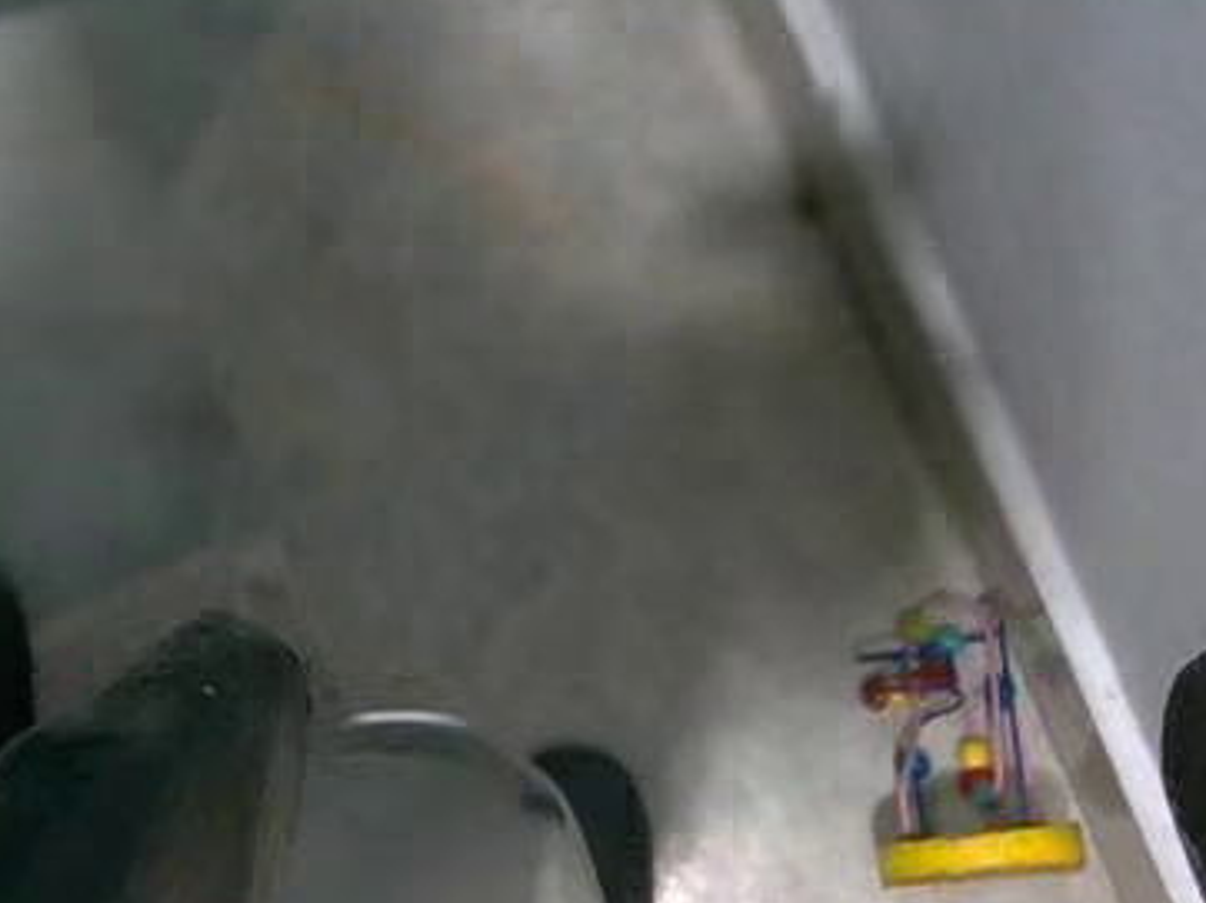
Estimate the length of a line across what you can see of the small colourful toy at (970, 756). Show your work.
Actual span ≈ 12.7 cm
Edge pixels: (952, 593), (984, 874)
Span in the image = √((984 − 952)² + (874 − 593)²) = 283 px
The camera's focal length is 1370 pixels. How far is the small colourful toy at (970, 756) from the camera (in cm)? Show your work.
Distance = focal length × actual span / span in the image = 1370 × 12.7 / 283 = 61.5 cm
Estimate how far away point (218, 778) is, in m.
0.080
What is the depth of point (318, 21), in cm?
63.7
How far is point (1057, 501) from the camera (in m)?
0.522
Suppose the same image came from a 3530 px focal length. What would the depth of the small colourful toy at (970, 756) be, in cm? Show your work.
Distance = focal length × actual span / span in the image = 3530 × 12.7 / 283 = 158.4 cm
